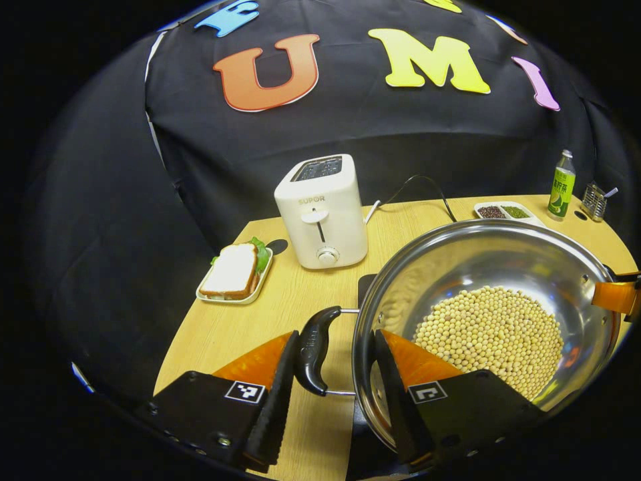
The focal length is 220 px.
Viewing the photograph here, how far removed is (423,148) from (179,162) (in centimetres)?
68.9

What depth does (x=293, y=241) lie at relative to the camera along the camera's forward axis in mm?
319

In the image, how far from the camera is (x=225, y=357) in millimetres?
222

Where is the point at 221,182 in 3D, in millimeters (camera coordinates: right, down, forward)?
(-288, -186, 547)

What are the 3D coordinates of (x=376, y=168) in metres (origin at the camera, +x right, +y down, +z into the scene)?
(0.140, -0.214, 0.508)

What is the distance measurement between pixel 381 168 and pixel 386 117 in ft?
0.518

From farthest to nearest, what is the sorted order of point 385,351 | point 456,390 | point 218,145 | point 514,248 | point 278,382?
point 218,145 → point 514,248 → point 385,351 → point 278,382 → point 456,390

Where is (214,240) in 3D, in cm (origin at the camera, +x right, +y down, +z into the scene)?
(-35.7, 0.0, 65.7)

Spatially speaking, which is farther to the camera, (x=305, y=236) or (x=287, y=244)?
(x=287, y=244)

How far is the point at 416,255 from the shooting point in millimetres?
167

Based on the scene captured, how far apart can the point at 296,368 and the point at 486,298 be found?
20.4cm

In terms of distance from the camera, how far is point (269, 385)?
0.074 meters

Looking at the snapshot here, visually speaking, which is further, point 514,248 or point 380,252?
point 380,252

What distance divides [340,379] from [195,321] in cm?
24.8

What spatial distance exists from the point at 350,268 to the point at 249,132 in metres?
0.457

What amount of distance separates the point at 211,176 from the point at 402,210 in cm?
52.5

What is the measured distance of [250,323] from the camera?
271 millimetres

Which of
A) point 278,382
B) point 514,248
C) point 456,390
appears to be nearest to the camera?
point 456,390

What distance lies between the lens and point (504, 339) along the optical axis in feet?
0.407

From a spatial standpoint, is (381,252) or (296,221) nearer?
(296,221)

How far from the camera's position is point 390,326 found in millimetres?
160

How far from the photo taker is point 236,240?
494mm

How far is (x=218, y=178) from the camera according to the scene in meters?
0.540
